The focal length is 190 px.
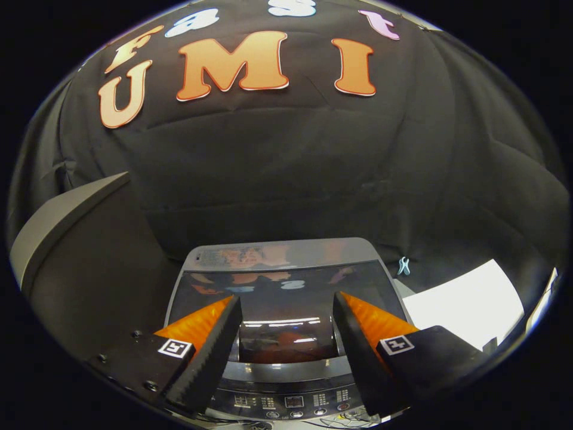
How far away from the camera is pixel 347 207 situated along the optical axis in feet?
2.564

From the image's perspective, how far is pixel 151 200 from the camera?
0.667 metres

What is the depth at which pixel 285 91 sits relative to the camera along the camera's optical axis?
1.650 feet

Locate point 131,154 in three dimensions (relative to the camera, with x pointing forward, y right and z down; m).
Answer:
(0.544, -0.627, -0.285)

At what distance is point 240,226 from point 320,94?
64.9 centimetres

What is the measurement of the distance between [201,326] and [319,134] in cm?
66.3

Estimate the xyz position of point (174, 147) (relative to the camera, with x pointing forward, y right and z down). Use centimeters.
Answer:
(56.6, -40.2, -27.8)

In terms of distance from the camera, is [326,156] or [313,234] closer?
[326,156]

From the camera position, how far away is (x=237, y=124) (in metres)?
0.553

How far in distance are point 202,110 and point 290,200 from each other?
0.503m

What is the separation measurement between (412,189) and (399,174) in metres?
0.134

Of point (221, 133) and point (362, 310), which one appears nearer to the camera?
point (362, 310)

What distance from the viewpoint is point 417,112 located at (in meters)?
0.550

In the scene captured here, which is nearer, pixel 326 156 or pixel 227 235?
pixel 326 156

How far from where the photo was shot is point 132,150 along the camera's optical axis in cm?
53.7

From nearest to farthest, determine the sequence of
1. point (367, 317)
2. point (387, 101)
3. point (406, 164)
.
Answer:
1. point (367, 317)
2. point (387, 101)
3. point (406, 164)

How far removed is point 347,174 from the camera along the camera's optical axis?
694 millimetres

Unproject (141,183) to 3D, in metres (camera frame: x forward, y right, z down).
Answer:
(0.621, -0.602, -0.152)

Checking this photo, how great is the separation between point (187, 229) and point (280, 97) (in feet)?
2.296

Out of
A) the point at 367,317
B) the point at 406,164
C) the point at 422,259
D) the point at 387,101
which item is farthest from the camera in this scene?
the point at 422,259

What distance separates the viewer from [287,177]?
26.60 inches

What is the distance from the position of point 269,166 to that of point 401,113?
0.597 meters

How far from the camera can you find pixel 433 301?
303 mm
